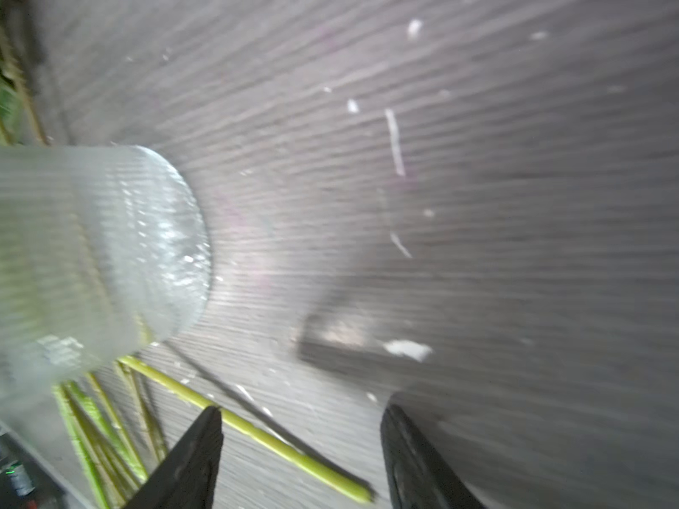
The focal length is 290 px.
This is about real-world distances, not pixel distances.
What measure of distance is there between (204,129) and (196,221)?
34 mm

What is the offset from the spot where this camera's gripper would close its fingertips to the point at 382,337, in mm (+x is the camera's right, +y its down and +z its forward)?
(26, -27, 1)

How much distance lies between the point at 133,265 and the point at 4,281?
3.2 centimetres

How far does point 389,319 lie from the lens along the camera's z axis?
92 millimetres

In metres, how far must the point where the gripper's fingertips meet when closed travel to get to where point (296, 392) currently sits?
0.02

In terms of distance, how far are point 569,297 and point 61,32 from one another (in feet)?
0.77

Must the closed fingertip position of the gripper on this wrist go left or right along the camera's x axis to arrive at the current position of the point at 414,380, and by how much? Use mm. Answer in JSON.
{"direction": "right", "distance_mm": 36}

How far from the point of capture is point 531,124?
7.1cm

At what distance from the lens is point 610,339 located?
7.3 cm

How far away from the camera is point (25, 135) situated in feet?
0.54

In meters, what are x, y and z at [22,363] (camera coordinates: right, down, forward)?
(-0.092, 0.030, 0.071)

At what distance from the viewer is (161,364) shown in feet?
0.49

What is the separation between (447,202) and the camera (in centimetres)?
8.0

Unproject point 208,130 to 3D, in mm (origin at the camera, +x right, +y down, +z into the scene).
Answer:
(-52, -45, 106)

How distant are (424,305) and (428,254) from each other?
0.047 ft

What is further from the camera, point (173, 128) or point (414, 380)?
point (173, 128)

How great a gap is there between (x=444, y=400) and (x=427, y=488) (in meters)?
0.03

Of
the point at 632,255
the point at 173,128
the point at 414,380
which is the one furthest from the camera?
the point at 173,128

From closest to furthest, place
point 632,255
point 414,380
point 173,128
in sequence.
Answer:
1. point 632,255
2. point 414,380
3. point 173,128

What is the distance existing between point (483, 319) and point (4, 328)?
0.13 meters

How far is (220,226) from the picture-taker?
0.11 metres

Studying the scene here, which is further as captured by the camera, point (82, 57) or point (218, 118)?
point (82, 57)

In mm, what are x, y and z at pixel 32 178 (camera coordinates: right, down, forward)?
(-88, -20, 71)

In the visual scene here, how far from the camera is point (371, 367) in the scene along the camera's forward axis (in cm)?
9.7

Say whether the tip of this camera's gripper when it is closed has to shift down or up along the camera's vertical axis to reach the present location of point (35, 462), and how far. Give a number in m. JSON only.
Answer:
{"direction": "down", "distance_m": 0.190}

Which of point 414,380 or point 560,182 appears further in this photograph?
point 414,380

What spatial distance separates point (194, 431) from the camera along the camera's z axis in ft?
0.24
